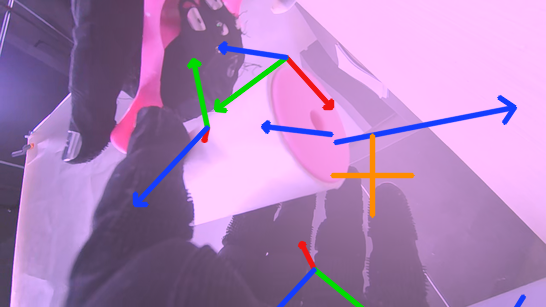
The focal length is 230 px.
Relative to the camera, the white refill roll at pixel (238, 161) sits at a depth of 3.4 inches.
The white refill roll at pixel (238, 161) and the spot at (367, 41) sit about 17.6 inches from each other.
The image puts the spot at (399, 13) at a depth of 12.1 inches.
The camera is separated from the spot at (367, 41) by 16.8 inches.
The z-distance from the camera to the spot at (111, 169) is 29.6 inches.
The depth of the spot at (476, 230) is 15.4 inches.
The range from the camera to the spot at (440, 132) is 15.0 inches.
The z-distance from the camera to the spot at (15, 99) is 107.0 inches.
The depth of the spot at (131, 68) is 5.6 inches.
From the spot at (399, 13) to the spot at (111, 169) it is 33.3 inches.
